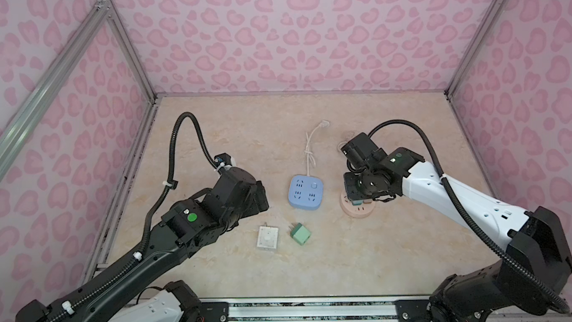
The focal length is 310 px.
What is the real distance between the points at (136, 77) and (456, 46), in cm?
116.6
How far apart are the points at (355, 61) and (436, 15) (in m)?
0.296
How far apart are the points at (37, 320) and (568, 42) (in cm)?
115.6
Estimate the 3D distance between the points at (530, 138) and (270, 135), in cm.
77.6
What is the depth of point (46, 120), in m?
0.751
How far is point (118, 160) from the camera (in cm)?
105.9
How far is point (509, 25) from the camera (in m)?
0.954
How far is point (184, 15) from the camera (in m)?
1.011
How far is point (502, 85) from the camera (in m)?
0.999
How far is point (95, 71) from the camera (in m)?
0.937
